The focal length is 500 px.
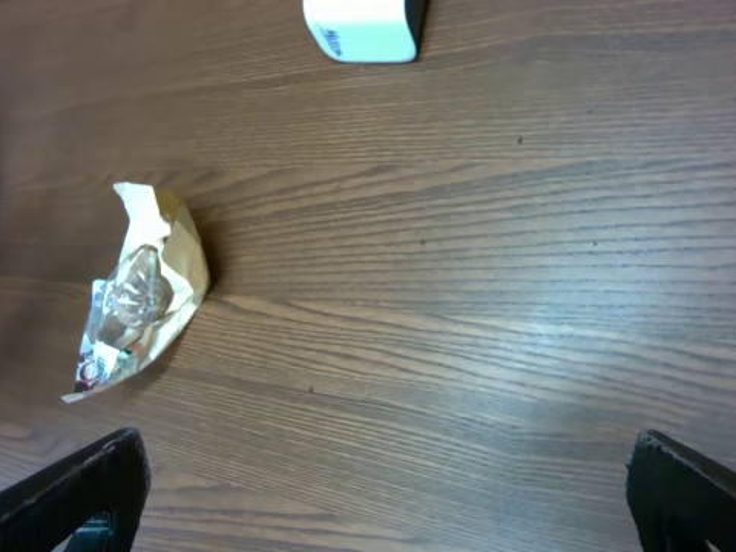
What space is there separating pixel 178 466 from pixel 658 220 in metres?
0.447

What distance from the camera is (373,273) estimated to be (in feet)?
1.341

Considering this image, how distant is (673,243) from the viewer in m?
0.322

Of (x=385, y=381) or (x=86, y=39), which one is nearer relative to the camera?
(x=385, y=381)

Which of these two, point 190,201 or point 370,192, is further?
point 190,201

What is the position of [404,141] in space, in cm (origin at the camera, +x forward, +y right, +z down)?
(41.5, 3.1, -11.2)

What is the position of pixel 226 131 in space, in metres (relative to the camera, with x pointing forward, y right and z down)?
(0.497, -0.140, -0.144)

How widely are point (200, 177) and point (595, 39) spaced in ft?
1.227

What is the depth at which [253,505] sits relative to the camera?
16.65 inches

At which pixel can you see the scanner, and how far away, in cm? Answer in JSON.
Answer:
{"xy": [365, 28], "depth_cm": 39.6}

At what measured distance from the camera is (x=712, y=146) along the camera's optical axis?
0.321 m

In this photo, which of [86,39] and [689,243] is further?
[86,39]

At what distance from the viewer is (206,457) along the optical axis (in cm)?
44.9

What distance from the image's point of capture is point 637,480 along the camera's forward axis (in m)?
0.091

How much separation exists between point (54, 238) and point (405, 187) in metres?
0.427

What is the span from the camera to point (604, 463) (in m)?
0.320

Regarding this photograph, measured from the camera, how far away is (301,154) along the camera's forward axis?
0.456 meters

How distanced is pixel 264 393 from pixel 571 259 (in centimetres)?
27.3
